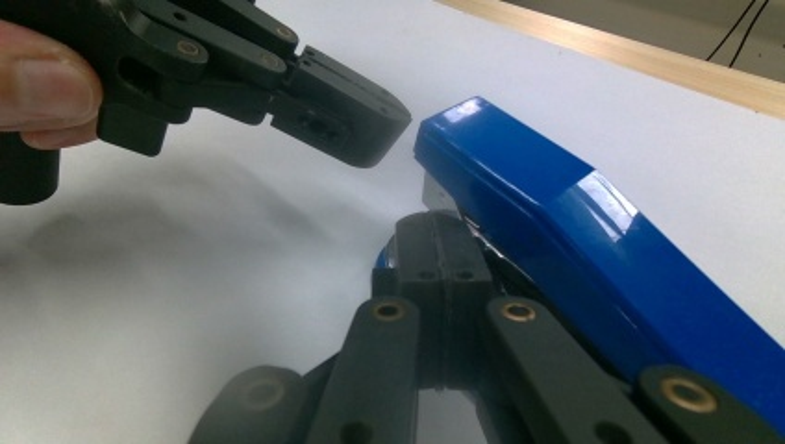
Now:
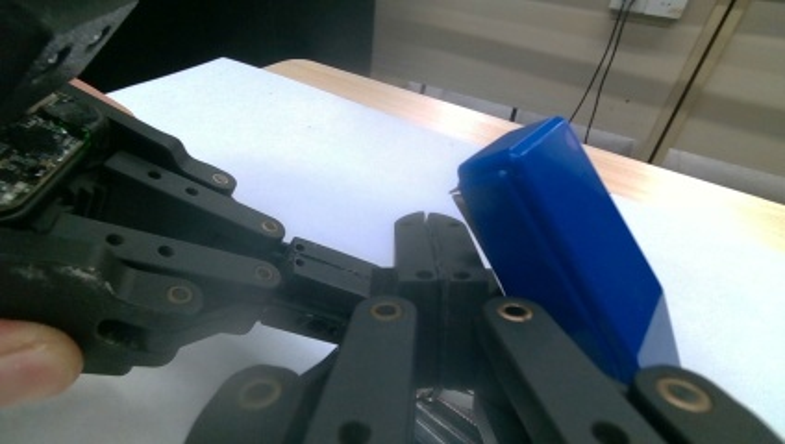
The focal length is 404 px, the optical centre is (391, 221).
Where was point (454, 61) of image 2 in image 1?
out of view
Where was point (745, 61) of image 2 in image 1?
out of view
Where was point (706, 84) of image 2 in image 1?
out of view
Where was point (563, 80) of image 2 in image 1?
[700, 18]
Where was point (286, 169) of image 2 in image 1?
[378, 67]
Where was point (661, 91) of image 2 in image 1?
out of view
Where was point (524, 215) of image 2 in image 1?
moved
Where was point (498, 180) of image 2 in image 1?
moved
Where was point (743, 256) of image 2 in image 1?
out of view
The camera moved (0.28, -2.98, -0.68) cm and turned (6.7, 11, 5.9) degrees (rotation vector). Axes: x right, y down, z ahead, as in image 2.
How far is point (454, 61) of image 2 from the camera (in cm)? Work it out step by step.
Match in image 1: out of view, so can't triangulate
Depth by eye ~ 136.7 cm
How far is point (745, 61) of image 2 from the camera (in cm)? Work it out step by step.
Match in image 1: out of view, so can't triangulate
Depth by eye ~ 101.2 cm
